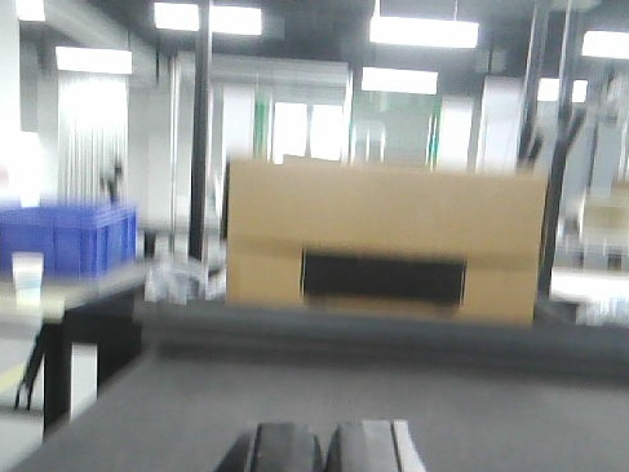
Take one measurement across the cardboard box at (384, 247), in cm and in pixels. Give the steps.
Actual span ≈ 20.7 cm
Opposite edges: (381, 311), (388, 168)
Span in the image = √((388 - 381)² + (311 - 168)²) = 143 px
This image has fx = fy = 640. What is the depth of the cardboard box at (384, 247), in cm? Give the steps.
Depth = focal length · actual span / span in the image = 640 · 20.7 / 143 = 92.6 cm
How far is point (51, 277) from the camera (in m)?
1.49
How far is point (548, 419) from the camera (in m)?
0.75
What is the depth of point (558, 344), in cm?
89.9
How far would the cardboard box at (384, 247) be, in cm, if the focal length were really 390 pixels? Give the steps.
Depth = focal length · actual span / span in the image = 390 · 20.7 / 143 = 56.5 cm
